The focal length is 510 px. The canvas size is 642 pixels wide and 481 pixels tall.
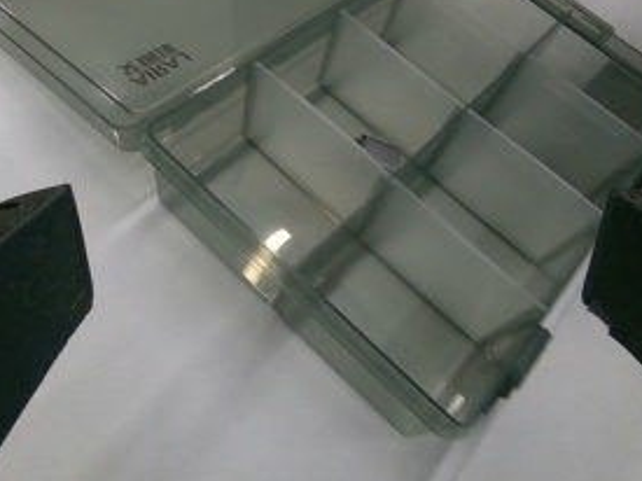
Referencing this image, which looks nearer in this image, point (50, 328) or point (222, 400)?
point (50, 328)

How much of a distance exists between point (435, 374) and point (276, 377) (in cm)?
5.8

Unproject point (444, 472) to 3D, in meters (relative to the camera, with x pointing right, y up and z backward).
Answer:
(0.041, -0.077, -0.168)

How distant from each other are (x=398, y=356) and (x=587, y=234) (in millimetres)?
79

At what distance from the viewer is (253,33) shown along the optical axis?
23.8 centimetres

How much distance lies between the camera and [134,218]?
185 millimetres

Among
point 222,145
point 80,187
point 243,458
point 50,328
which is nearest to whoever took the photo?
point 50,328

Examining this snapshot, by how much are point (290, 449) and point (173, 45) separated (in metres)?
0.160

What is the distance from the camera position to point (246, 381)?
0.168 metres

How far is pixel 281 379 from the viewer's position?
171 millimetres

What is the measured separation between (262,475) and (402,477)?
46 mm

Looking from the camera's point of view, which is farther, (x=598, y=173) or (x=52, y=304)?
(x=598, y=173)

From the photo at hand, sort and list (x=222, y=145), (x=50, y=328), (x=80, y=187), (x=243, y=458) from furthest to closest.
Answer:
(x=222, y=145)
(x=80, y=187)
(x=243, y=458)
(x=50, y=328)

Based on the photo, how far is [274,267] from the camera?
0.483 feet

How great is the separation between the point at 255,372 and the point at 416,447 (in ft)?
0.196

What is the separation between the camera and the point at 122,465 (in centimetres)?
14.8

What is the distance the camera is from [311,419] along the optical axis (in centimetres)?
16.7

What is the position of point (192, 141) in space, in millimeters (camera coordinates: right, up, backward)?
(-52, 40, -203)

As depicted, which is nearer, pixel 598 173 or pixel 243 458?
pixel 243 458

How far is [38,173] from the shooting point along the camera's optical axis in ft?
0.607

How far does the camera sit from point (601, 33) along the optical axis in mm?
241

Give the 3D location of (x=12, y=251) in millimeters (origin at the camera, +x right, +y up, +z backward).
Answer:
(-42, -1, -68)

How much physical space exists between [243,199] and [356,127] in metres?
0.065
